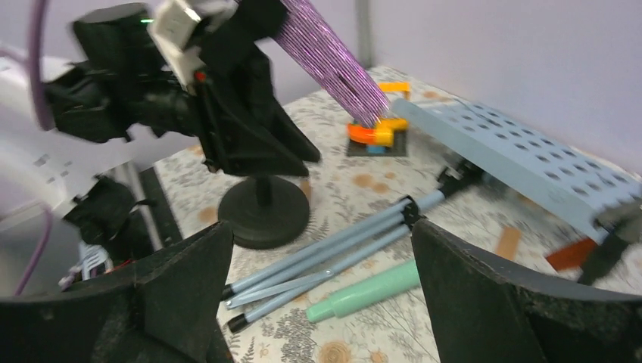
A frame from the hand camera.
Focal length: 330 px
Lining my fingers up with the purple glitter microphone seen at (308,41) takes a sideways move of 1.2 centimetres to the left.
The arm's lateral step to align the jaws with the pale blue perforated rack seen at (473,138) is 22.9 centimetres to the right.
Only counting the approach direction, the purple glitter microphone is forward of the fingertip plane by 16.9 centimetres.
Moving straight along its axis, the tool tip reaches the level of the pale blue perforated rack after 29.4 centimetres.
